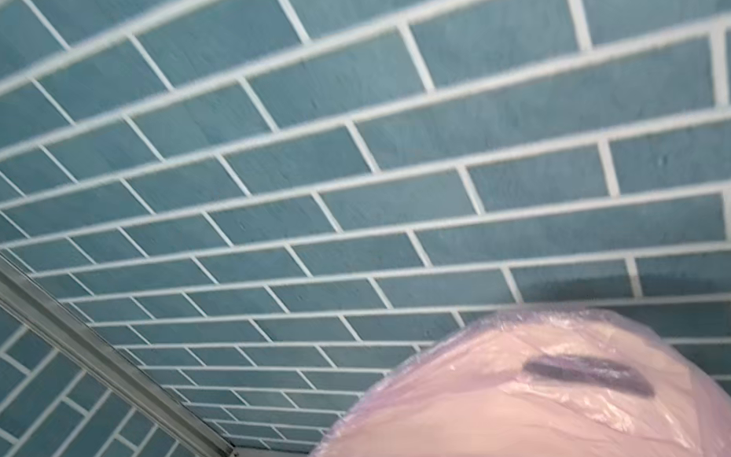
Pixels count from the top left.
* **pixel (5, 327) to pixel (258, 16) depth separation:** 40.5 cm.
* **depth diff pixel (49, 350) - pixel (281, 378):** 10.9 cm.
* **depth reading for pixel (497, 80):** 29.6 cm.
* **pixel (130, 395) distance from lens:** 82.2 cm.
